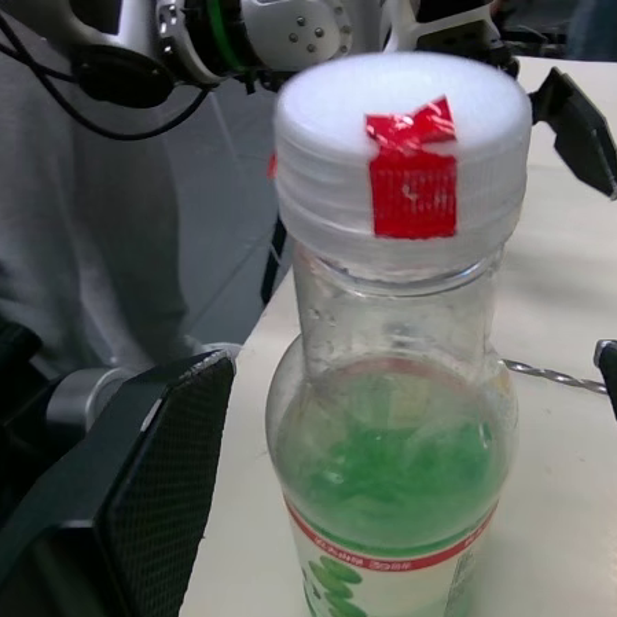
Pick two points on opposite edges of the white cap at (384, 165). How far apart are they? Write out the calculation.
True span: about 3.4 cm
Opposite edges: (276, 168), (525, 162)
Span in pixels = sqrt((525 - 276)^2 + (168 - 162)^2) = 249 px
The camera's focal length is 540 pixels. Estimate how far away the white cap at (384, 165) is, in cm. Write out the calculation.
Distance from the camera = focal length * true span / span in pixels = 540 * 3.4 / 249 = 7.4 cm
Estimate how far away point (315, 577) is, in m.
0.155
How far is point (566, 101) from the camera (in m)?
0.272
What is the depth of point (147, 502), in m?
0.064
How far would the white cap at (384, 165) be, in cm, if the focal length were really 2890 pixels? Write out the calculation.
Distance from the camera = focal length * true span / span in pixels = 2890 * 3.4 / 249 = 39.5 cm
